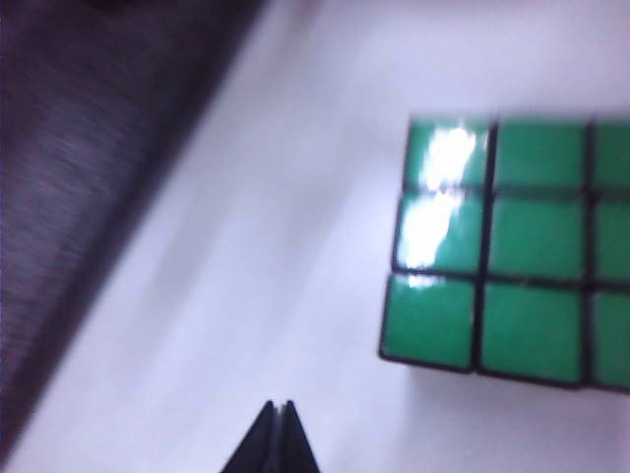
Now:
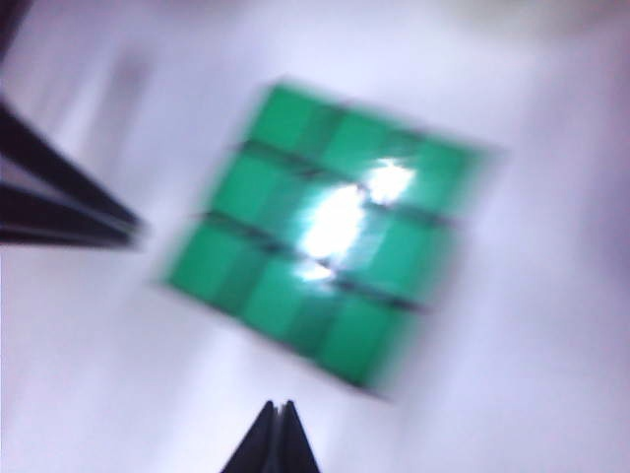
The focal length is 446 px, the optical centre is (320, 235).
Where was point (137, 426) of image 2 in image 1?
[414, 447]
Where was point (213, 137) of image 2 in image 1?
hidden
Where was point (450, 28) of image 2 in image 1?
out of view
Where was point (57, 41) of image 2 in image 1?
[320, 33]
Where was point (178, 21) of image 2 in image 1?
[459, 19]
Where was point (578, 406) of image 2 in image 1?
out of view
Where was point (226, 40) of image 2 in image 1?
[517, 43]
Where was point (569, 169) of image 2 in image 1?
out of view
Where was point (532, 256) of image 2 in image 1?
out of view
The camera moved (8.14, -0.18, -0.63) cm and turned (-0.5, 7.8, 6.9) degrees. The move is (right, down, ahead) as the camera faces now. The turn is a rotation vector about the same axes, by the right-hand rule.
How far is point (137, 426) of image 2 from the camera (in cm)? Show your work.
In image 1: (414, 447)
Lens distortion: small
With the camera's turn undone = (414, 447) rotated by (0.5, -7.8, -6.9) degrees = (376, 429)
Disparity in x = 376 - 137 = 239 px
Pixels from centre = 376 - 320 = 56 px
Depth = (focal length · move right - pixels from centre · move ahead) / disparity = (446 · 8.14 - 56 · (-0.63)) / 239 = (3630.44 - (-35.28)) / 239 = 3665.72 / 239 = 15.3 cm
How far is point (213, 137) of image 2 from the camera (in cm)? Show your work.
In image 1: hidden, so can't triangulate
Depth ≈ 17.7 cm
